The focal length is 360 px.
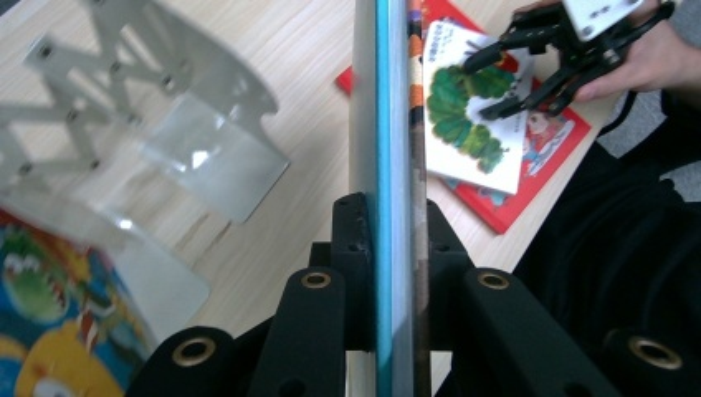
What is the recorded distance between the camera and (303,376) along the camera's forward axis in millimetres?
50

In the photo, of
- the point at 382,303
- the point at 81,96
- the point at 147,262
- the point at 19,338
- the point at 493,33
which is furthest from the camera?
the point at 493,33

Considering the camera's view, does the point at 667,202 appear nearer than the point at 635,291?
No

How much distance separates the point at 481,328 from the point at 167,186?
36.8 cm

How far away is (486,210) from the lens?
1.250 feet

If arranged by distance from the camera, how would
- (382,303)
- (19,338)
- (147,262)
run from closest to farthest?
(382,303) < (19,338) < (147,262)

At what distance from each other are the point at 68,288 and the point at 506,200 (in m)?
0.404

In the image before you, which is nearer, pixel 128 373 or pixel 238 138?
pixel 128 373

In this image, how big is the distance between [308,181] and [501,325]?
330 millimetres

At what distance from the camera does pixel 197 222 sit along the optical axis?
36.0 cm

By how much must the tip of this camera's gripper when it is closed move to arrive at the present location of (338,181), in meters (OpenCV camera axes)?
(-0.023, -0.026, 0.269)

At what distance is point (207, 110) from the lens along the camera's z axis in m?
0.382

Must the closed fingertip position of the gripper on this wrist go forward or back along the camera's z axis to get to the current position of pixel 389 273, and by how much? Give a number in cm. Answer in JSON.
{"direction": "back", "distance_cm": 4.2}

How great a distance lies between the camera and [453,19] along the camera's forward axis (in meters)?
0.424

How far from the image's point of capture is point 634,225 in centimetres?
41.2

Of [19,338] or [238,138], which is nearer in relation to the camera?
[19,338]

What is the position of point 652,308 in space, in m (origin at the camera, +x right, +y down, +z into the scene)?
(0.299, 0.109, 0.353)

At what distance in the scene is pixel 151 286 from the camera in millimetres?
342

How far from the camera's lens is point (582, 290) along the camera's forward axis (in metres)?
0.405

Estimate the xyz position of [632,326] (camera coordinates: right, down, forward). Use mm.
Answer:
(278, 126, 351)

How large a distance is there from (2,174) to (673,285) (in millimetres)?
578

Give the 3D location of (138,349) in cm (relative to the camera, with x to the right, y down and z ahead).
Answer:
(-17.9, 12.8, 30.0)

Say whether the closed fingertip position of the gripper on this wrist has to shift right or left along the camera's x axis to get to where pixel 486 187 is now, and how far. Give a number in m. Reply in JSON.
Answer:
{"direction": "right", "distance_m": 0.132}

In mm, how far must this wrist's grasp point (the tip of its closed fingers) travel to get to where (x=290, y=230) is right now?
265

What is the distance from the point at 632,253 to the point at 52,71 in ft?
1.810

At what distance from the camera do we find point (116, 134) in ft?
1.209

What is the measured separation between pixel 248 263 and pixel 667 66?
43.4 cm
